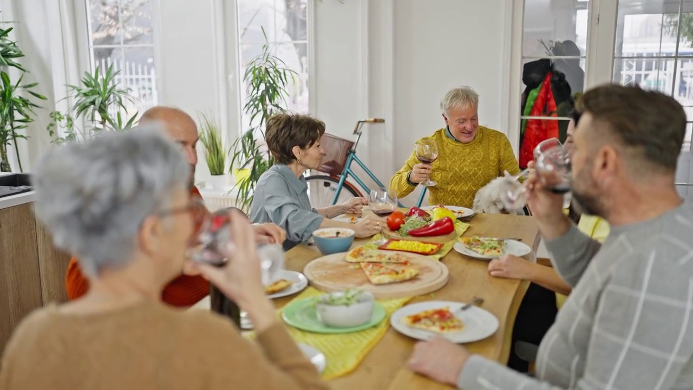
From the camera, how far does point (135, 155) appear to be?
0.91 m

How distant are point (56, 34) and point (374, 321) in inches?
187

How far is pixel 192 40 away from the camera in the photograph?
195 inches

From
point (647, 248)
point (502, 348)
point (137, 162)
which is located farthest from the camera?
point (502, 348)

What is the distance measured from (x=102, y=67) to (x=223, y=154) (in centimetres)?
140

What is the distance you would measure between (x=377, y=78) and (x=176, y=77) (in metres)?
1.67

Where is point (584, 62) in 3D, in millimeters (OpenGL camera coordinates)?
(1668, 932, -4340)

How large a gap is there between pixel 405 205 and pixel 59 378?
3.94 metres

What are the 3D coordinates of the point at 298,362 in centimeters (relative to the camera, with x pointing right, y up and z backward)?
(-8, -29, -105)

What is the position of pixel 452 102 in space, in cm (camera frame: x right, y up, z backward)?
(60, 52, -347)

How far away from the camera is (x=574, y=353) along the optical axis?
1.29 m

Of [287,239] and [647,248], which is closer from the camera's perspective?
[647,248]

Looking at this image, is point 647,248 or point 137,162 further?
point 647,248

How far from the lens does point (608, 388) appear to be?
1.15 m

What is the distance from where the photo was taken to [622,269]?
119 centimetres

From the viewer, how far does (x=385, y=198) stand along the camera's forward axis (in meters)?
2.52

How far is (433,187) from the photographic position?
141 inches

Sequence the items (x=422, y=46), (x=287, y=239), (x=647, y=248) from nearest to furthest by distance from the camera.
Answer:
1. (x=647, y=248)
2. (x=287, y=239)
3. (x=422, y=46)

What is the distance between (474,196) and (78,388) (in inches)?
115

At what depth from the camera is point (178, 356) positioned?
89 cm

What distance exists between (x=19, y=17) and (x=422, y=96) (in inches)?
134

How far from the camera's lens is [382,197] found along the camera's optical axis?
2518mm

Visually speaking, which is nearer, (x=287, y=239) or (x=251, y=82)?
(x=287, y=239)
